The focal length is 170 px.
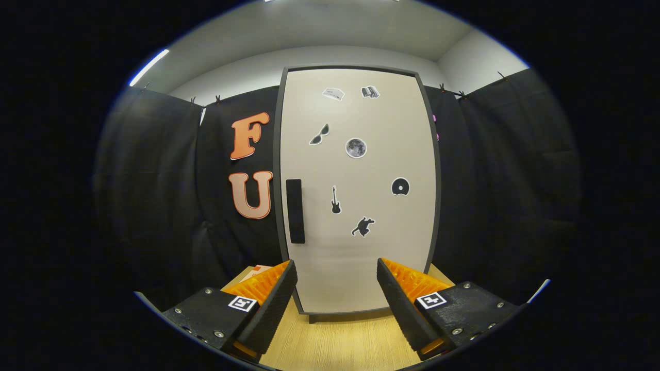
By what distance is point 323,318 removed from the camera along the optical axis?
0.461m

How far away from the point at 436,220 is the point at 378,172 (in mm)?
208

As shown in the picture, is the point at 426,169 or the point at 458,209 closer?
the point at 426,169

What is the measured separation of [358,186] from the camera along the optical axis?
36.2 cm

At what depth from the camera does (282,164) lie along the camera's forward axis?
35.8 cm

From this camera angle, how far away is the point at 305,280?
14.38 inches

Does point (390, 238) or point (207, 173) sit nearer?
point (390, 238)

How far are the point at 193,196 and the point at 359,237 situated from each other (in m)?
1.208

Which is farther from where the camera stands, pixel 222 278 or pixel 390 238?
pixel 222 278

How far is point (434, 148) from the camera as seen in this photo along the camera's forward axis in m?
0.359

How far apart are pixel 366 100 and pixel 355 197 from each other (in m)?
0.276

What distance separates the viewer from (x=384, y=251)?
366 mm

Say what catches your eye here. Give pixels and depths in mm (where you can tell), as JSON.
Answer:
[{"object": "wood-grain floor", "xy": [340, 345]}, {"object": "slim dark rectangular handle", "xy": [295, 211], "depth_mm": 343}]

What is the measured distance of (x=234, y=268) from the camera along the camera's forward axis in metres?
1.004

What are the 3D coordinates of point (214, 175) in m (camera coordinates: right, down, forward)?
(-0.877, -0.137, 1.006)

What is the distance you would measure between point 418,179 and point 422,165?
0.135 feet

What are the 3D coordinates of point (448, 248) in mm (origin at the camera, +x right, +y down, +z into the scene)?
(833, 466, 960)

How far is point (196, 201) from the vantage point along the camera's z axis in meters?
0.924
